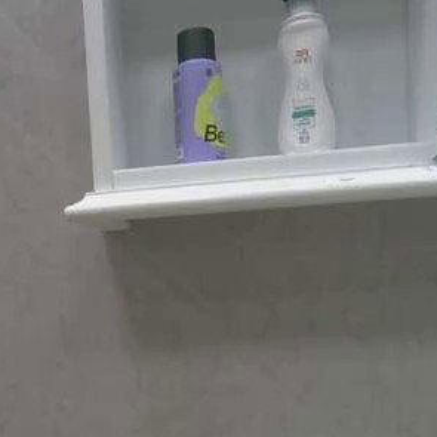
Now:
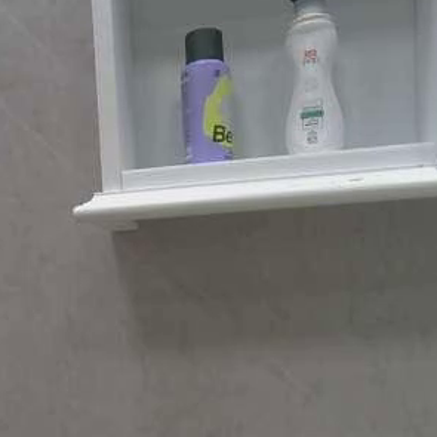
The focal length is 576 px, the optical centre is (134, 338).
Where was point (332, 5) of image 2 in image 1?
[323, 5]
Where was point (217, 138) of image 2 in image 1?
[208, 138]
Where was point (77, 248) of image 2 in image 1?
[70, 248]
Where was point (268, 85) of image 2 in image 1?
[261, 84]
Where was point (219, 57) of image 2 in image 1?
[211, 56]
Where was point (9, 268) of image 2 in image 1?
[1, 268]
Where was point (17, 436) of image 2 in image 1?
[9, 436]
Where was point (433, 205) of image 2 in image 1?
[425, 205]
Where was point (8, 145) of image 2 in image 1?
[0, 145]
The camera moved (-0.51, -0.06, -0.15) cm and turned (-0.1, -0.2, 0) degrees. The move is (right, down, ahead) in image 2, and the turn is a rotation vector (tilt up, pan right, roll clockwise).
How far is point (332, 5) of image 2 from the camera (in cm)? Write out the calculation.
Same point in image 1: (323, 5)
Lens distortion: too large to triangulate
Estimated depth ≈ 51.7 cm
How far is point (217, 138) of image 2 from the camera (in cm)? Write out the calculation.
Same point in image 1: (208, 138)
Lens distortion: small
Corrected for the turn = (208, 138) rotated by (0.1, 0.2, 0) degrees = (210, 137)
Parallax in x = 210 - 217 = -7 px, too small to triangulate
Estimated depth ≈ 49.3 cm
